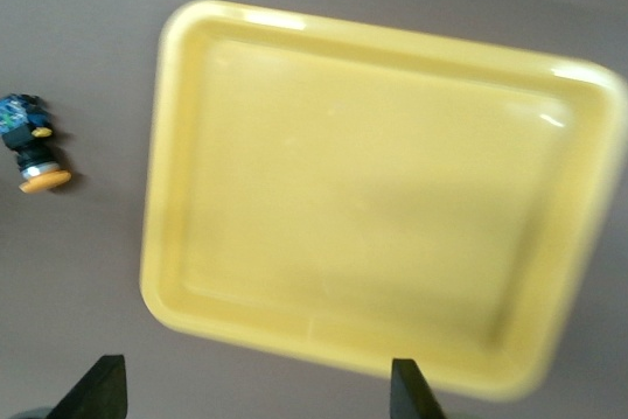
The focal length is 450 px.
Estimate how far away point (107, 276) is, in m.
0.410
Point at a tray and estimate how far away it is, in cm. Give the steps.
Pixel: (383, 202)
Edges: (150, 163), (595, 240)
Apparent span = sqrt((595 - 150)^2 + (240 - 163)^2) = 452 px
Physical span ≈ 35.7 cm
Depth = focal length * physical span / apparent span = 450 * 35.7 / 452 = 35.5 cm
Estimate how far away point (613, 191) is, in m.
0.345
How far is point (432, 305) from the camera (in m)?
0.384
